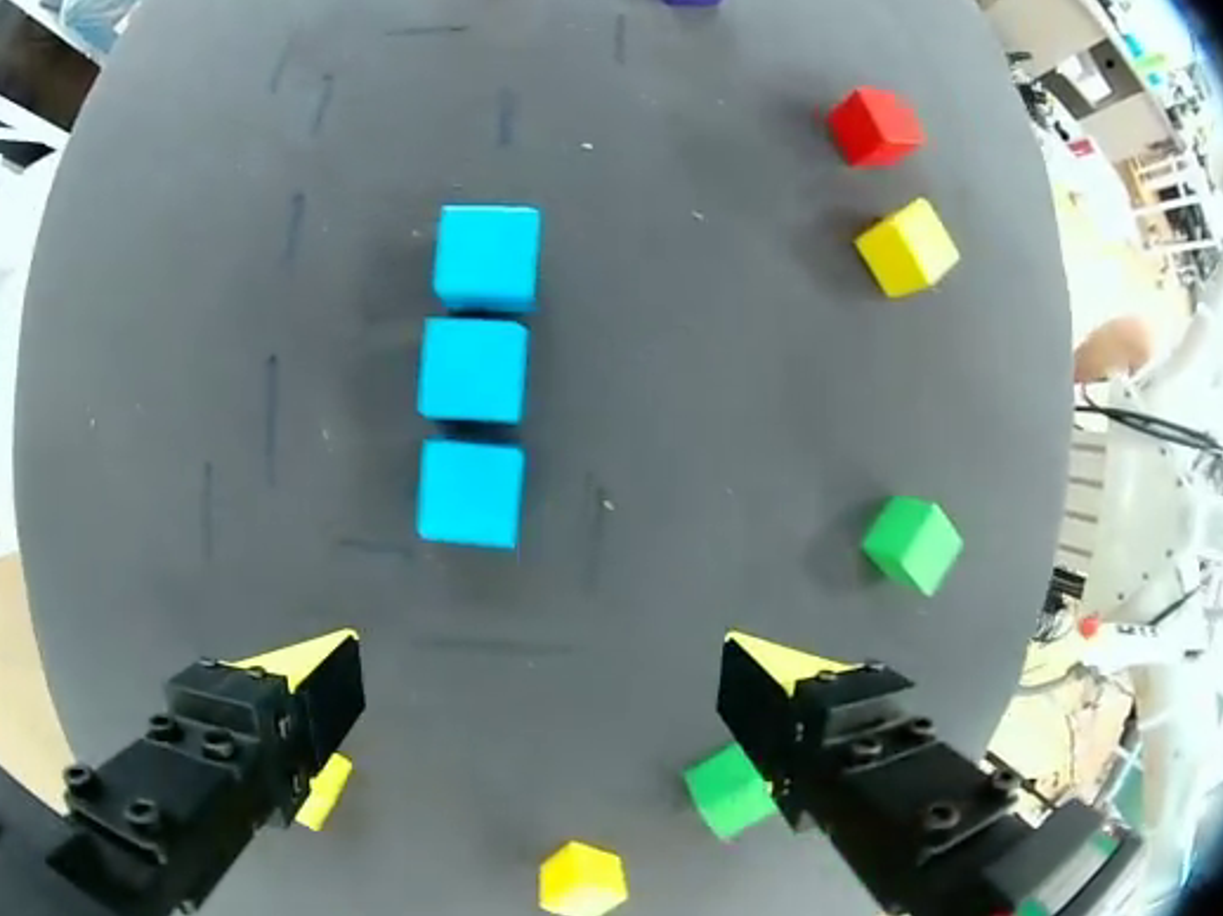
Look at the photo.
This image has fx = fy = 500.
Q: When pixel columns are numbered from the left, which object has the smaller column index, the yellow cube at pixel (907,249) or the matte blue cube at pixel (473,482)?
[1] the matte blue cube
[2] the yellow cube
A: 1
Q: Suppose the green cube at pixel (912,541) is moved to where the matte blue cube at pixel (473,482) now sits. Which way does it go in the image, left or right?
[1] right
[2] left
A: 2
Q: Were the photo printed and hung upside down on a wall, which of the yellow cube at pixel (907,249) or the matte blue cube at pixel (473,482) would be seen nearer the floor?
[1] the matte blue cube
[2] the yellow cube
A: 2
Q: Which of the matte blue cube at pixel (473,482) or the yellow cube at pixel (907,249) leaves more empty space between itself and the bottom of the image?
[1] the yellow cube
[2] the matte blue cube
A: 1
